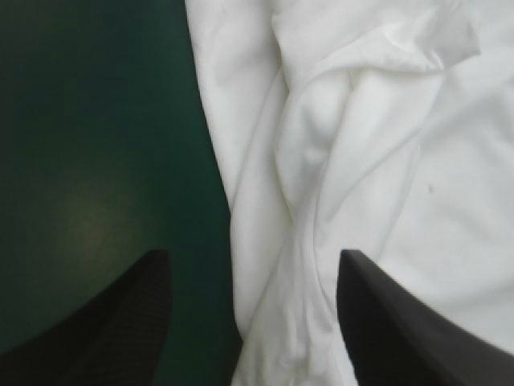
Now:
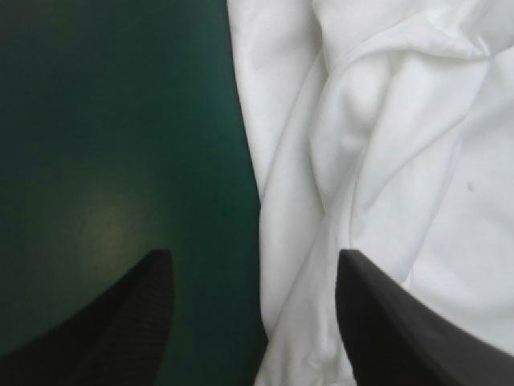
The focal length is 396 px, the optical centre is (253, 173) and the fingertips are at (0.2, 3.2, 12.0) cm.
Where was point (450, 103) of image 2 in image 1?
[406, 116]
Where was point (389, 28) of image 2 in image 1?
[346, 46]
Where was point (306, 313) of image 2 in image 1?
[276, 317]
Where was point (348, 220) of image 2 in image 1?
[311, 232]
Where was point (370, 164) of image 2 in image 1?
[331, 178]
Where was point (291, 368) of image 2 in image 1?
[264, 368]
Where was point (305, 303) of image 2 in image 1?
[275, 308]
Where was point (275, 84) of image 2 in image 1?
[238, 99]
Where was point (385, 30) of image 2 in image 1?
[342, 48]
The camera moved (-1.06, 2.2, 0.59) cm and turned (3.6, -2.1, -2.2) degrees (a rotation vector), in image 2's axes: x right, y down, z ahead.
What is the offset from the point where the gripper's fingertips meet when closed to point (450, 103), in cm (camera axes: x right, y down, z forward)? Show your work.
Match in image 1: (406, 116)
Lens distortion: small
Corrected for the turn = (406, 116) rotated by (-3.6, 2.1, 2.2) degrees = (423, 147)
Disparity in y = 147 - 103 = 44 px
Pixels from centre = 147 - 173 = -26 px
Depth = (focal length × move down - pixels from centre × move ahead) / disparity = (396 × 2.2 - (-26) × 0.59) / 44 = (871.2 - (-15.34)) / 44 = 886.54 / 44 = 20.1 cm
Right of the camera ≈ 9.8 cm
Down from the camera ≈ -3.5 cm
Offset = (right, down, depth) - fingertips = (9.8, -3.5, 20.1) - (0.2, 3.2, 12.0) = (9.6, -6.7, 8.1) cm
Would closing now pinch that exact spot? no
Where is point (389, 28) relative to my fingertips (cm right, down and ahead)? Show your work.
Match in image 1: (346, 46)
Lens distortion: small
Corrected for the turn = (346, 46) rotated by (-3.6, 2.1, 2.2) degrees = (364, 76)
Disparity in y = 76 - 28 = 48 px
Pixels from centre = 76 - 173 = -97 px
Depth = (focal length × move down - pixels from centre × move ahead) / disparity = (396 × 2.2 - (-97) × 0.59) / 48 = (871.2 - (-57.23)) / 48 = 928.43 / 48 = 19.3 cm
Right of the camera = (x - centre x) × depth / focal length = (389 - 253) × 19.3 / 396 = 6.6 cm
Down from the camera = (y - centre y) × depth / focal length = (28 - 173) × 19.3 / 396 = -7.1 cm
Offset = (right, down, depth) - fingertips = (6.6, -7.1, 19.3) - (0.2, 3.2, 12.0) = (6.4, -10.3, 7.3) cm
Would closing now pinch that exact spot? no
